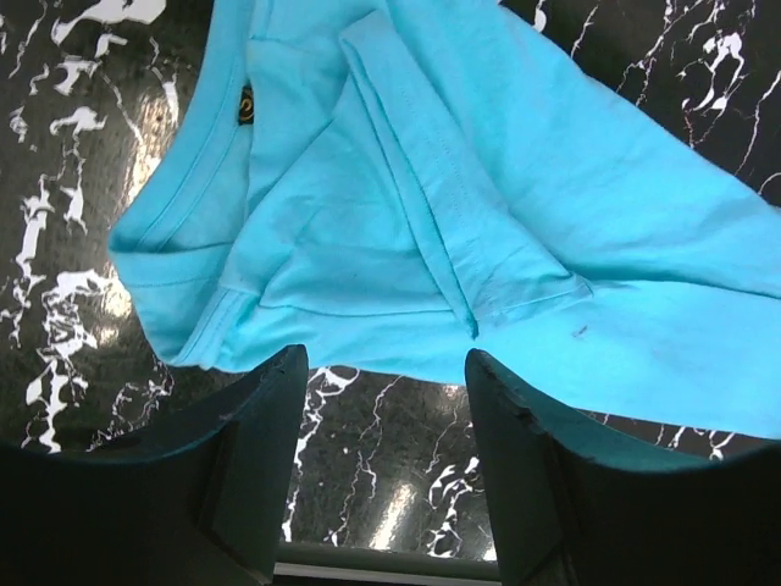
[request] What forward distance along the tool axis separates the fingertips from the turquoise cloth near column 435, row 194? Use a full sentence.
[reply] Counting only the direction the gripper points, the turquoise cloth near column 435, row 194 is ahead of the jaw tips by 115 millimeters.
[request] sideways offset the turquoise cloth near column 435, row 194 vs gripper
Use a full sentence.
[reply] In the left-right direction, the turquoise cloth near column 435, row 194 is displaced from the claw by 23 millimeters right.
